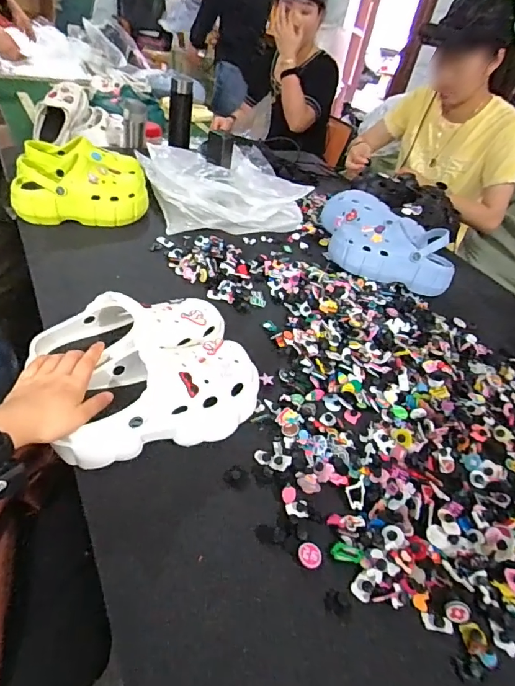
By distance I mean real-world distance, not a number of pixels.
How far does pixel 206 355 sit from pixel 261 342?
18.4cm

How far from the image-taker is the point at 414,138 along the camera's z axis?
128.9cm

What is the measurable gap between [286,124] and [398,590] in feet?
5.449

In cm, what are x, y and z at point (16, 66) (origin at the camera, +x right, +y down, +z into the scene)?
(-111.4, -128.1, 197.9)

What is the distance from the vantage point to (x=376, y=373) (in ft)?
2.282

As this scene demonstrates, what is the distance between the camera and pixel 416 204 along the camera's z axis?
1.092m

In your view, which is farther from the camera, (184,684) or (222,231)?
(222,231)

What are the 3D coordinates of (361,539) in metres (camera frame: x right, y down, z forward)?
(0.116, 0.221, 0.479)

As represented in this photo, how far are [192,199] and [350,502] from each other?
2.210 feet

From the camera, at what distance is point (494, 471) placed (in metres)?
0.584

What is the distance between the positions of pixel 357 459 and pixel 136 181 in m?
0.738

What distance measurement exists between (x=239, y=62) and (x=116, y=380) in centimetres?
212.3

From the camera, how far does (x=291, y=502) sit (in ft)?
1.647

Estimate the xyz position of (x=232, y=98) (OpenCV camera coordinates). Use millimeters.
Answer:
(-126, -1259, 2207)

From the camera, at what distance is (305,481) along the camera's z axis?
20.65 inches

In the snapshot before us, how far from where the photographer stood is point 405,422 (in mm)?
627

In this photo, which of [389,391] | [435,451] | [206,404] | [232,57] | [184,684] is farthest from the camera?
[232,57]

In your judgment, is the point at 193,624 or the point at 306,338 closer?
the point at 193,624

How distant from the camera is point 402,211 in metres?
1.047

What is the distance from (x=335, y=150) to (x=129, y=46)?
1.176 m

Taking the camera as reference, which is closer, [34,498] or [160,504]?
[160,504]

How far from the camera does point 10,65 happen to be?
6.301ft

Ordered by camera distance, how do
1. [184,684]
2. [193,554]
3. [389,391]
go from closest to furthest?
1. [184,684]
2. [193,554]
3. [389,391]
